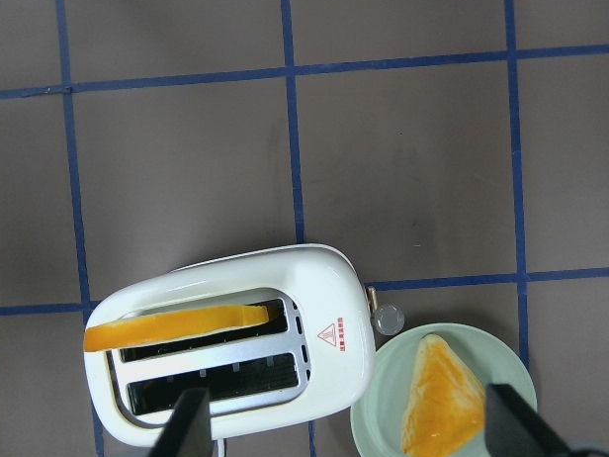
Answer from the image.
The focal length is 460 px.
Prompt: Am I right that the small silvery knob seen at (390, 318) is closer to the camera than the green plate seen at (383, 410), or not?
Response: yes

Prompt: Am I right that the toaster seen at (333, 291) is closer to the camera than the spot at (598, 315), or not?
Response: yes

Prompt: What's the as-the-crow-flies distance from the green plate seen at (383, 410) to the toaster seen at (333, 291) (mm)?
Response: approx 240 mm

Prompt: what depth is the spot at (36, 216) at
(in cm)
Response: 51.1 cm or so.

